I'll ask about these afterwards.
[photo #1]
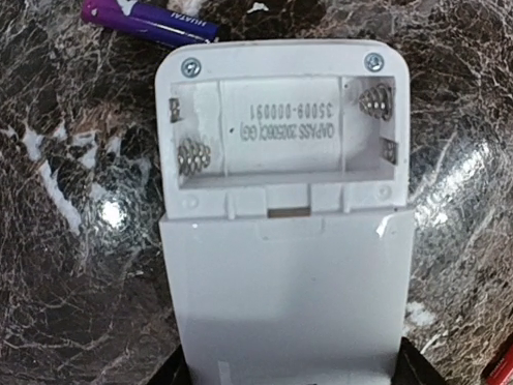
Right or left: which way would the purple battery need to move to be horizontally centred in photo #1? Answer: right
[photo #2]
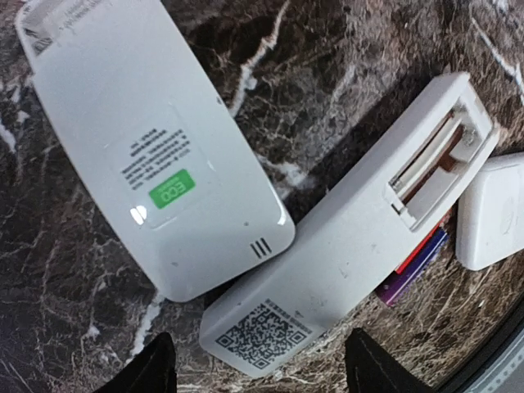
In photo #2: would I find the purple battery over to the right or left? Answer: right
